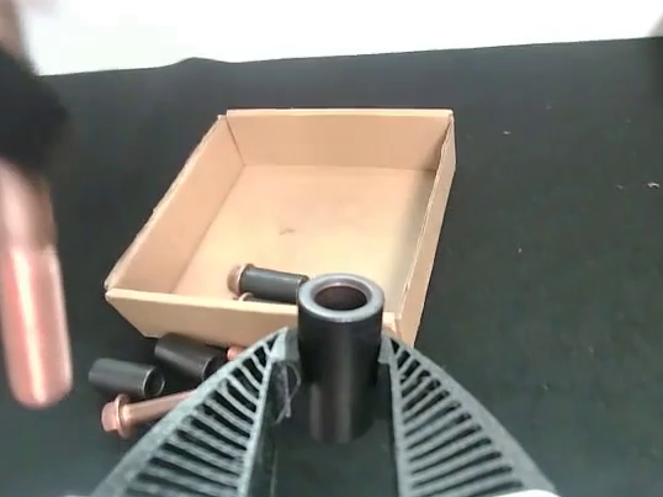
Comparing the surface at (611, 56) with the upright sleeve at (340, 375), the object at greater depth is the surface at (611, 56).
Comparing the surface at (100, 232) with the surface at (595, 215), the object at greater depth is the surface at (100, 232).
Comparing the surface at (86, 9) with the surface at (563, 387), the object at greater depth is the surface at (86, 9).
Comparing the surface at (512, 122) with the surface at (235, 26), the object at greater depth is the surface at (235, 26).
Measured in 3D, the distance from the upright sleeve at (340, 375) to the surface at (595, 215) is 25 cm.
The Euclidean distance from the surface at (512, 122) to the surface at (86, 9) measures 41 cm.
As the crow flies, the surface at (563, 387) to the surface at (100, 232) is 33 cm.
